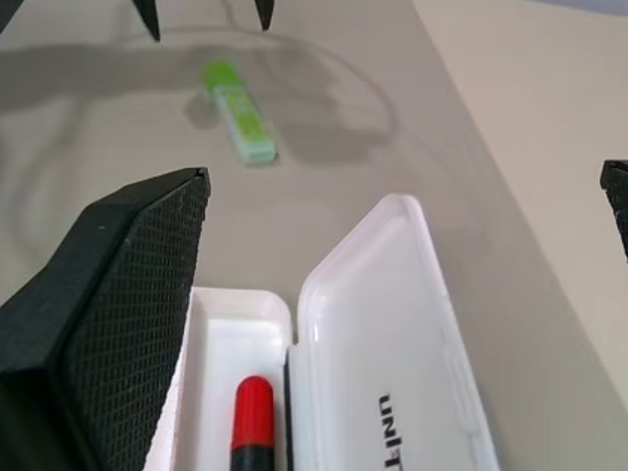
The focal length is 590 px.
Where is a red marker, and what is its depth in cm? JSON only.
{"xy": [251, 450], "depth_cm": 23.1}
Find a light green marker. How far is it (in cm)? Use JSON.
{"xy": [254, 144], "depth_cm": 40.1}
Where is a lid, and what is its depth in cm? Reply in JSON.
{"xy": [400, 431], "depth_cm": 21.2}
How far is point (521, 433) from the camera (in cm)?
28.5
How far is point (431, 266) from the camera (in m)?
0.228
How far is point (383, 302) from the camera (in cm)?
24.7
